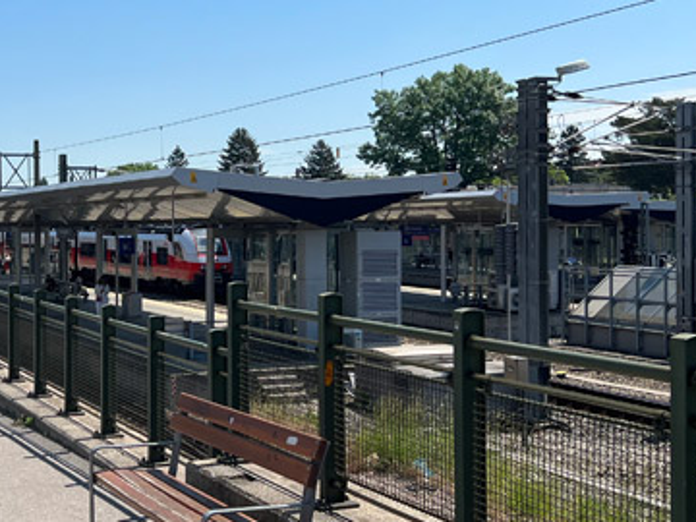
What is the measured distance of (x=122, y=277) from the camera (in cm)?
4746

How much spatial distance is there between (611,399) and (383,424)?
1944 mm

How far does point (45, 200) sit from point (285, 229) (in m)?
5.69

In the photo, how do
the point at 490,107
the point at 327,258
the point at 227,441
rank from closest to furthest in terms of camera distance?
the point at 227,441, the point at 327,258, the point at 490,107

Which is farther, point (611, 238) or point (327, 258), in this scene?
point (611, 238)

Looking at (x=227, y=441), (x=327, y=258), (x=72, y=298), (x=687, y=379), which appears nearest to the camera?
(x=687, y=379)

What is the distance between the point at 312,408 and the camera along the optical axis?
7089 millimetres

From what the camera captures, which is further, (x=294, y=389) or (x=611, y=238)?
(x=611, y=238)

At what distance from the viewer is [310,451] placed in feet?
18.1

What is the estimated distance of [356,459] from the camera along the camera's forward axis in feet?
22.1

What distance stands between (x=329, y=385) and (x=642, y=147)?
18.7 metres

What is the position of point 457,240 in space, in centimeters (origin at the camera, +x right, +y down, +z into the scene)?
(312, -59, 3477)

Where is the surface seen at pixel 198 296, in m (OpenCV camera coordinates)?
(-5.13, 1.23, 40.27)

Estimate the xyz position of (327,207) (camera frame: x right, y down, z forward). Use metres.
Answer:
(-0.34, -0.88, 19.70)

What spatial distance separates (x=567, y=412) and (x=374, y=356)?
1339mm

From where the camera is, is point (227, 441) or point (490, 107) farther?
point (490, 107)

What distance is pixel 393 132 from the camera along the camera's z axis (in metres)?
75.0

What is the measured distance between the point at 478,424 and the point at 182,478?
2805 millimetres

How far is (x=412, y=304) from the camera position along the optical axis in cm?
3261

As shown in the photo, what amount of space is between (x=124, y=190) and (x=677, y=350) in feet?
50.5

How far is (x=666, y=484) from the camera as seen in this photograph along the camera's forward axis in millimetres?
4788

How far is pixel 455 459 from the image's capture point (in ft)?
18.3

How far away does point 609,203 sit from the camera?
3083 cm
